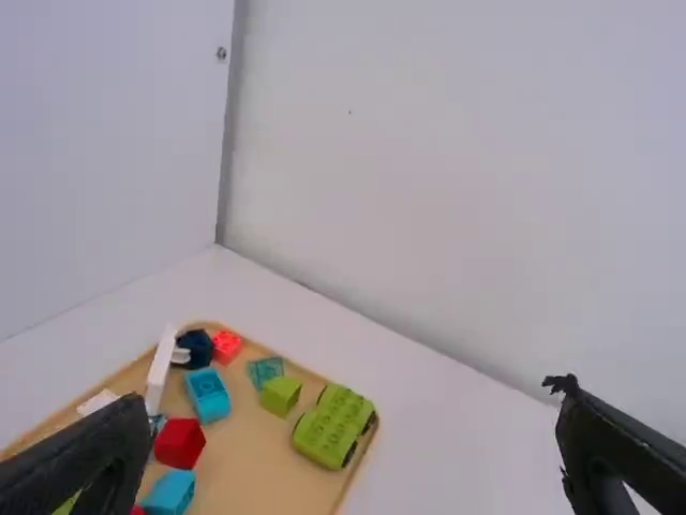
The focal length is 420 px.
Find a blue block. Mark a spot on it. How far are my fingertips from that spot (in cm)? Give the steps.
Where the fingertips would meet: at (354, 413), depth: about 9.5 cm
Blue block: at (208, 394), depth: about 43.0 cm
Ahead = object depth - fingertip depth = 43.0 - 9.5 = 33.5 cm
Right of the fingertips: about -14.9 cm
Down from the fingertips: about 10.2 cm
Total distance = sqrt(ahead^2 + right^2 + down^2) = sqrt(33.5^2 + (-14.9)^2 + 10.2^2) = 38.1 cm
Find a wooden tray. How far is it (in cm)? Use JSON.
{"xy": [262, 461], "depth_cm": 40.0}
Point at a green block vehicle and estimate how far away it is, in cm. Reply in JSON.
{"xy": [333, 426], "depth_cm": 42.6}
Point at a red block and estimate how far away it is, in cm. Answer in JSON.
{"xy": [180, 441], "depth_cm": 36.5}
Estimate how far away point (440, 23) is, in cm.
49.5
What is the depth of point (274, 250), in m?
0.722
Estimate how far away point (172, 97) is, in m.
0.531
